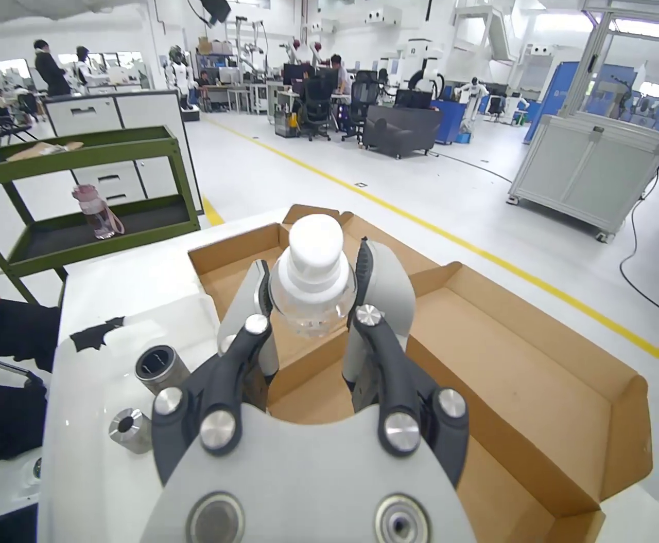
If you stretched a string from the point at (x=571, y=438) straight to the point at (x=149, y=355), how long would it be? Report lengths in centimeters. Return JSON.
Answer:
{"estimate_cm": 52.9}
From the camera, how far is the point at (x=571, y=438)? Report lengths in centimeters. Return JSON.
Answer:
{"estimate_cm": 24.6}
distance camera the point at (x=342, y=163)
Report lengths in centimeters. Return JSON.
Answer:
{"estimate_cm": 292.6}
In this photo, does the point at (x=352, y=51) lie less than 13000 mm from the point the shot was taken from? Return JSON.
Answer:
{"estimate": true}
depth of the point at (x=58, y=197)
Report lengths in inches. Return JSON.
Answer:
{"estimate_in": 78.0}
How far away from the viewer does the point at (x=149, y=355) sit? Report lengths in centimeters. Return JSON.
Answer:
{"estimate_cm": 31.7}
